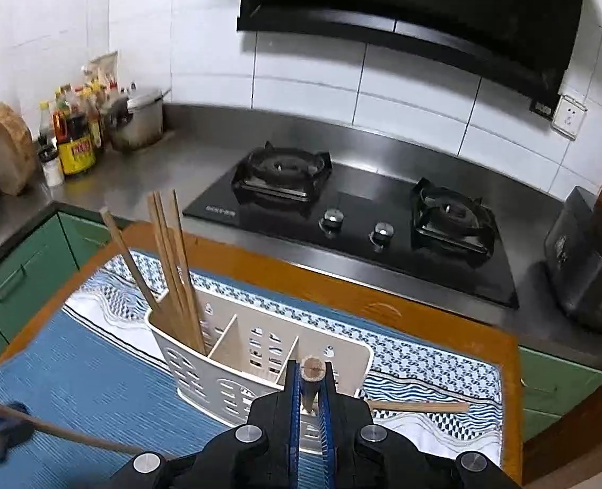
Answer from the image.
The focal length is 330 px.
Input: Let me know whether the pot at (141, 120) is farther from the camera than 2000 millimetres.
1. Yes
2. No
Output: 2
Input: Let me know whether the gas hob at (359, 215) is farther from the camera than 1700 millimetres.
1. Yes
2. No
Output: 2
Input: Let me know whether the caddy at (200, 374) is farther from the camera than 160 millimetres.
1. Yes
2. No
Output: 1
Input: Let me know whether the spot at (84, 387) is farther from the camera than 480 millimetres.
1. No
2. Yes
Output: 1
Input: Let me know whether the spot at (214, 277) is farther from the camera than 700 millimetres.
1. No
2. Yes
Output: 1
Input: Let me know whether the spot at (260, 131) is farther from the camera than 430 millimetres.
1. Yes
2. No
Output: 1
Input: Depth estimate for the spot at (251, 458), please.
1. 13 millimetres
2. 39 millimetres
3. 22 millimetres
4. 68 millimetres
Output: 4
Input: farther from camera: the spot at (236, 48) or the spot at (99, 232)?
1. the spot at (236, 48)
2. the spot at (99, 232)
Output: 1
